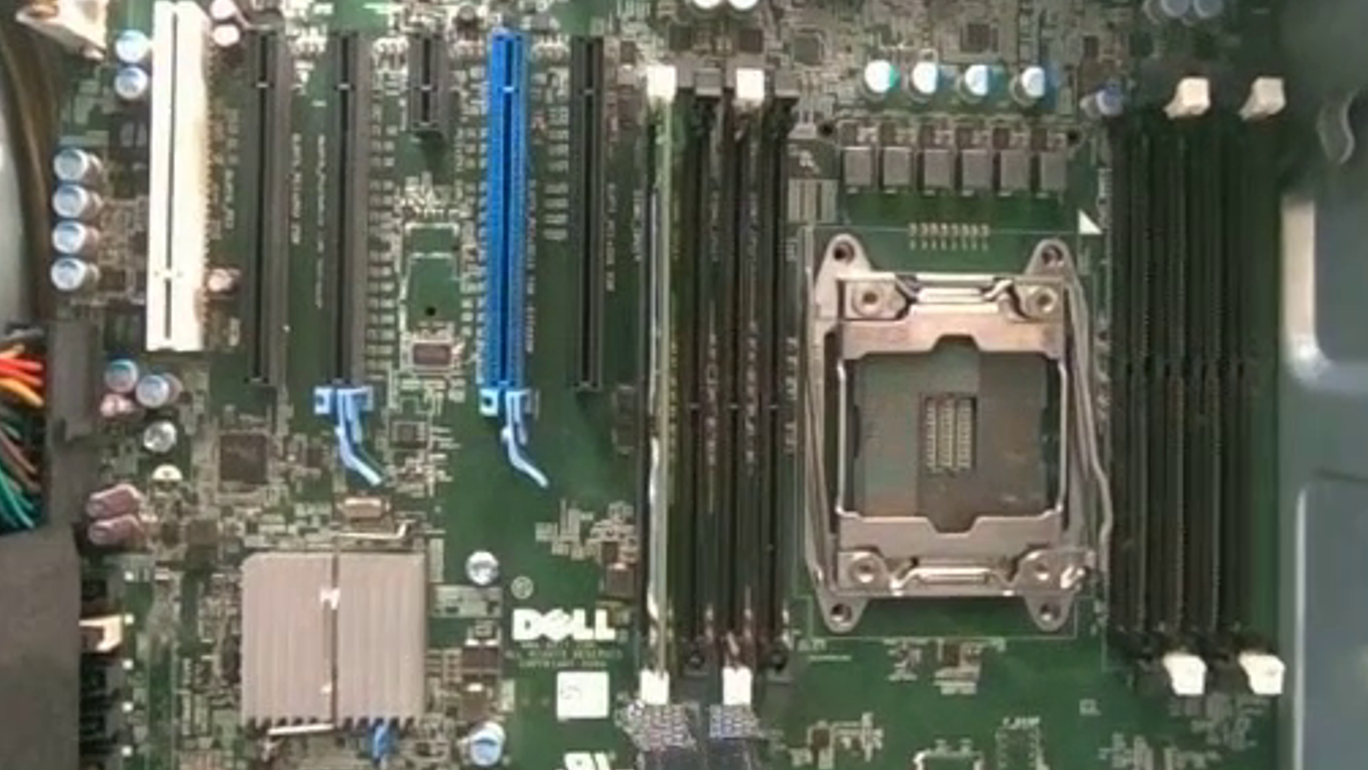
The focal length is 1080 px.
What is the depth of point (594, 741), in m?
0.277
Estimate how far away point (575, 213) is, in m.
0.275
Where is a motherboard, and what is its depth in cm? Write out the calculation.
Position in the image: (624, 297)
Edges: (103, 405), (1269, 364)
Apparent span = √((1269 - 103)² + (405 - 364)²) = 1167 px
True span ≈ 30.2 cm
Depth = focal length × true span / apparent span = 1080 × 30.2 / 1167 = 27.9 cm
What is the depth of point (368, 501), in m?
0.273
